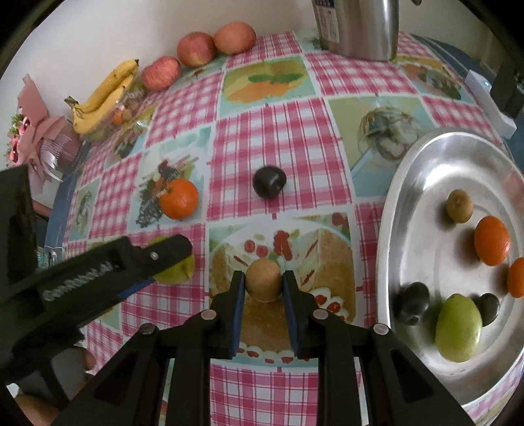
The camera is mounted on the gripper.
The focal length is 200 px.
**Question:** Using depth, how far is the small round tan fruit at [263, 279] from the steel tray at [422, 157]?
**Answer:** 5.6 inches

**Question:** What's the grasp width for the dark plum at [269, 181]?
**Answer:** 1.0 inches

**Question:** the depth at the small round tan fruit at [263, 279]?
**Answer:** 4.4 inches

